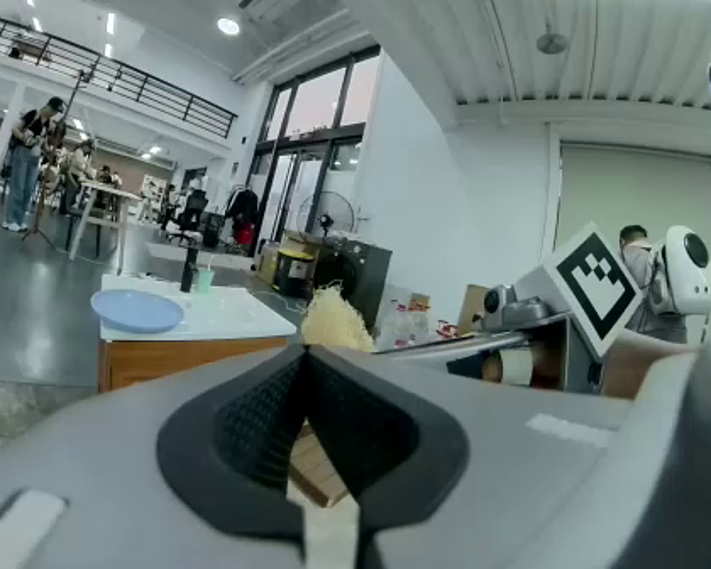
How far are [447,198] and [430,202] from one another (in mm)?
185

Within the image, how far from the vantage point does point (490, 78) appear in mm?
1816

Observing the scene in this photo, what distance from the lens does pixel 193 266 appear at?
0.829 metres

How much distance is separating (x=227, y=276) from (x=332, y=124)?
304.8cm

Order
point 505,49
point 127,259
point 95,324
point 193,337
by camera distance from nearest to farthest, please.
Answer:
point 193,337, point 95,324, point 505,49, point 127,259

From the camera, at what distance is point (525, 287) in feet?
0.621

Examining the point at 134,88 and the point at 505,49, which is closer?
the point at 505,49

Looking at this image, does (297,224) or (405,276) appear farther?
(297,224)

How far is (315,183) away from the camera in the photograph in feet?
13.147

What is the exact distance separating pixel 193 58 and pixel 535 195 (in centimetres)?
702.9

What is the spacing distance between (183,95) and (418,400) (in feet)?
22.302

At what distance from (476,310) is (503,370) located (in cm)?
250.5

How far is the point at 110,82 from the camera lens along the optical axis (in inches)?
100.65

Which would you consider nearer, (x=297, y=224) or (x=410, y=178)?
(x=410, y=178)

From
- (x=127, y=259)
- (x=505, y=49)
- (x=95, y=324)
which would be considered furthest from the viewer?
(x=127, y=259)

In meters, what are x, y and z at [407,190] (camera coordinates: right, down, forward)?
(0.615, -1.045, 2.807)

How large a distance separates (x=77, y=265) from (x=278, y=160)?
13.526 feet

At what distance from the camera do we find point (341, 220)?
345.4 centimetres

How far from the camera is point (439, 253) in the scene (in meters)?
2.636

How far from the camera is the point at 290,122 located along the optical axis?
4.480m

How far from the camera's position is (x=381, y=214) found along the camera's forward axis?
3000mm

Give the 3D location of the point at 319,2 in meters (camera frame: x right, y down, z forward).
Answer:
(-0.378, -4.779, 2.737)

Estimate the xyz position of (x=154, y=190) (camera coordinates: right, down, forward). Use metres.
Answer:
(-4.468, -1.955, 4.356)
